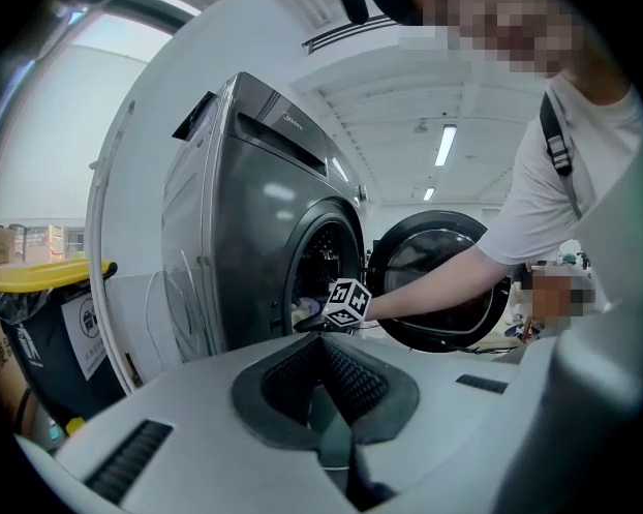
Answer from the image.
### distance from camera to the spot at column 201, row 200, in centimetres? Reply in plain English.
From the viewpoint of this photo, the spot at column 201, row 200 is 15 cm away.

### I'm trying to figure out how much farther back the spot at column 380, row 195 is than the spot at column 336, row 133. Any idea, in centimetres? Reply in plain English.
Compared with the spot at column 336, row 133, the spot at column 380, row 195 is farther from the lens by 318 cm.

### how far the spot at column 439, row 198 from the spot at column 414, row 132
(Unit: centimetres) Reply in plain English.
The Euclidean distance from the spot at column 439, row 198 to the spot at column 414, row 132 measures 352 cm.

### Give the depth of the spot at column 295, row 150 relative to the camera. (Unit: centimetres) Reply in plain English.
Along the camera's viewing axis, the spot at column 295, row 150 is 23 cm out.

